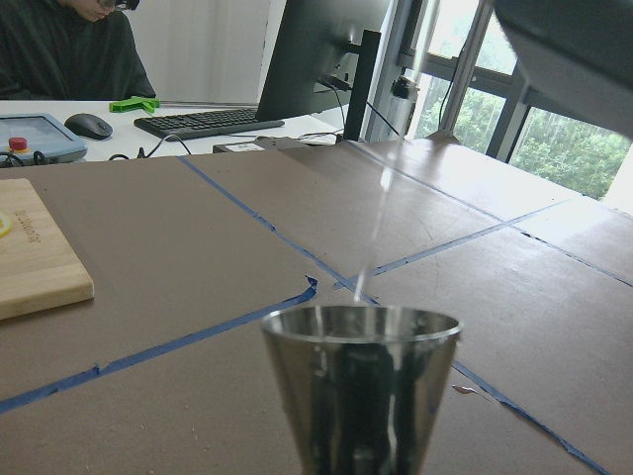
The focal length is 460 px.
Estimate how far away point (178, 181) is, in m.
0.67
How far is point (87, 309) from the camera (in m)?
0.39
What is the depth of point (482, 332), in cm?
48.3
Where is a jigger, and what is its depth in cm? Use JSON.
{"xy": [357, 416], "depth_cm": 18.5}
